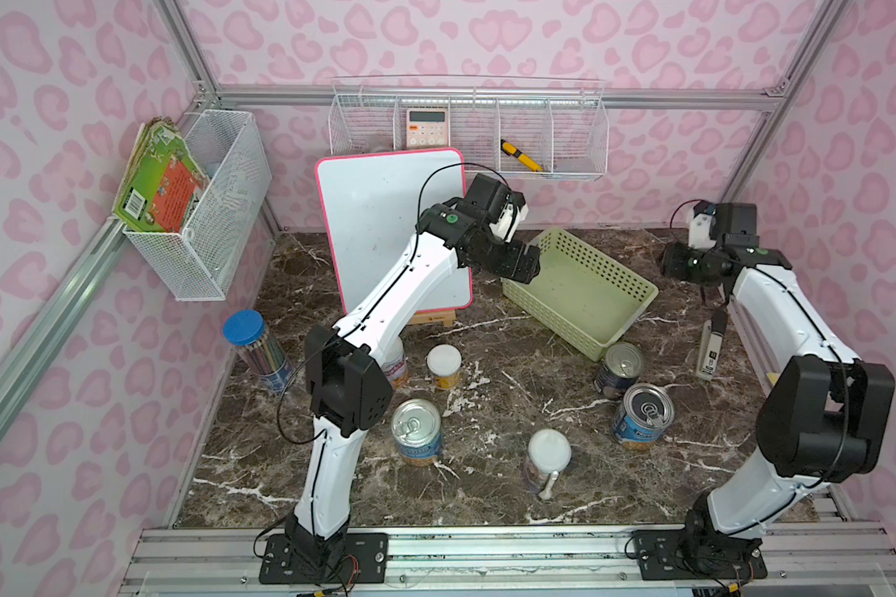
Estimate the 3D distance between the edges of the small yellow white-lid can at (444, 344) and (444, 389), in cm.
9.0
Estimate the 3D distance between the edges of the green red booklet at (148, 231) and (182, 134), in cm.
17.4
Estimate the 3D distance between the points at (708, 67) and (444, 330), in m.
0.781
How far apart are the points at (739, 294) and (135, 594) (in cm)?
102.5
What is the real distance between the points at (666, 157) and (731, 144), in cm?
14.5
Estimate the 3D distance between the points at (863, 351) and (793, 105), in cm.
51.5
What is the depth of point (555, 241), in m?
1.148
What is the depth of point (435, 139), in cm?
96.7
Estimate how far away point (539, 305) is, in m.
0.987
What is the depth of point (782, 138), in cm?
101.0
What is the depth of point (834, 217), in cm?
87.6
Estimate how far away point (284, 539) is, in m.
0.664
